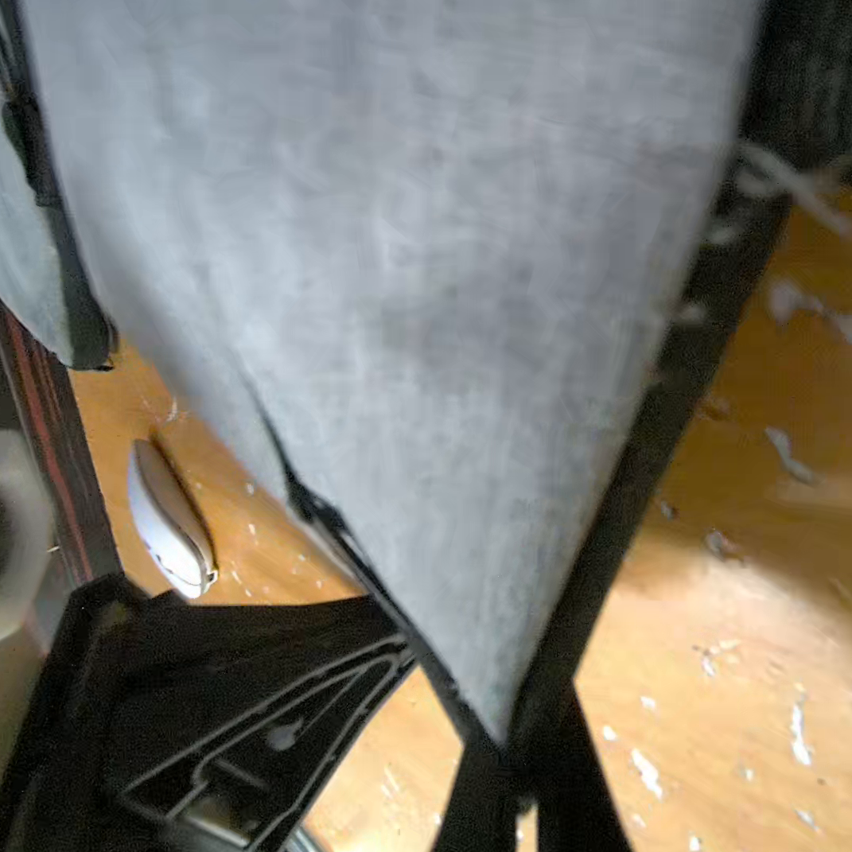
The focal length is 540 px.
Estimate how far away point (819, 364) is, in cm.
8.5
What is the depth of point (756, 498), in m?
0.097
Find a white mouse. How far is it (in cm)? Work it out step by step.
Pixel: (171, 523)
Endpoints: (129, 455), (208, 589)
Span in pixels = √((208 - 129)² + (589 - 455)²) = 156 px
Actual span ≈ 9.6 cm
Distance from the camera = focal length · actual span / span in pixels = 540 · 9.6 / 156 = 33.2 cm
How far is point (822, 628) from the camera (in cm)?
9.5
